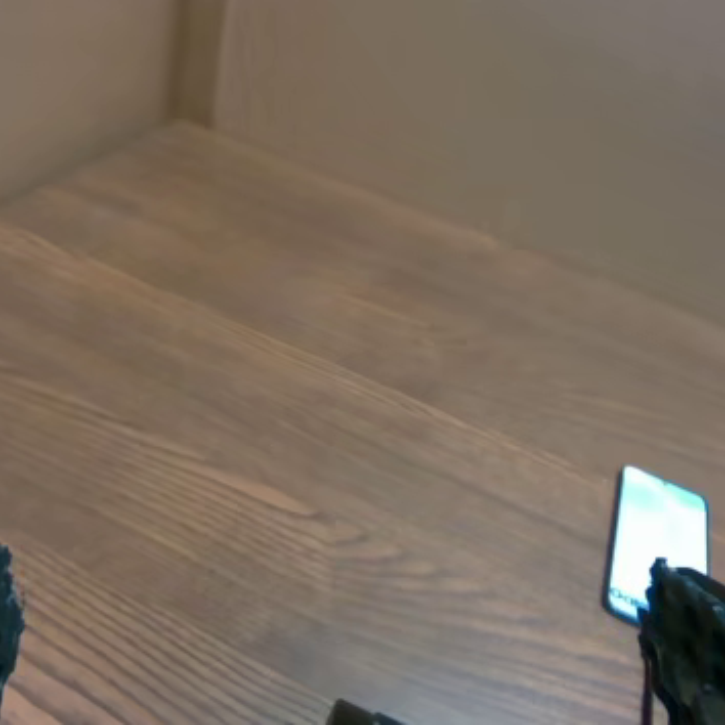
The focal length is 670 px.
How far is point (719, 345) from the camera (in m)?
0.798
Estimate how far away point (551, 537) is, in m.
0.526
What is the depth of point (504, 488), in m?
0.556
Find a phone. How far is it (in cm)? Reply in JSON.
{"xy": [660, 513], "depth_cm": 55.9}
